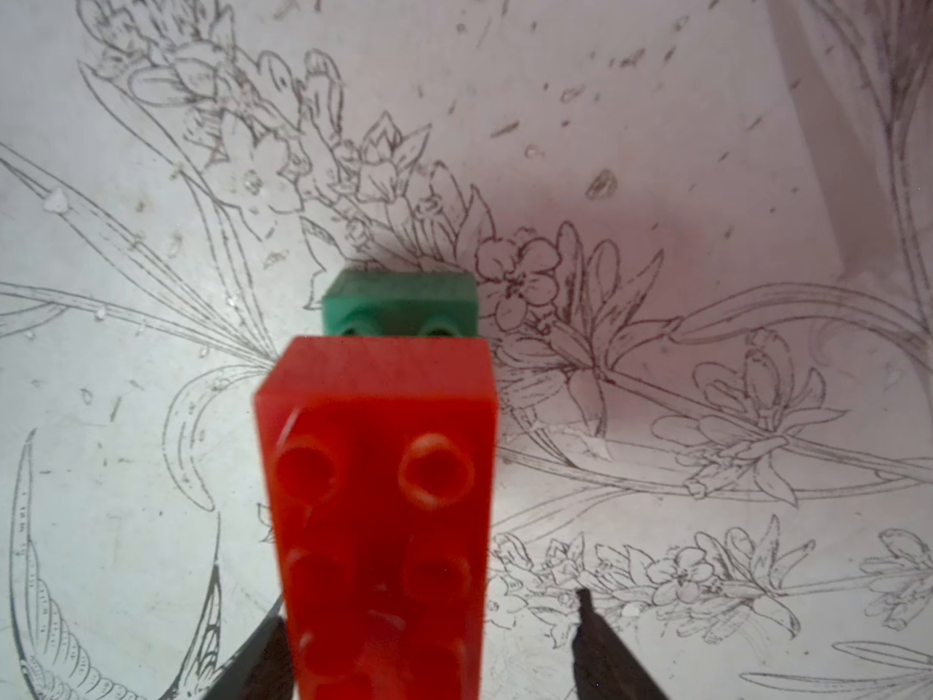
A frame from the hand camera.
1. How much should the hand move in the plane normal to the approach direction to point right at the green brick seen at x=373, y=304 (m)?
0.013 to the left, 0.054 up
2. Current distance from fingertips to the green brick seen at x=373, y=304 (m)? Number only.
0.064
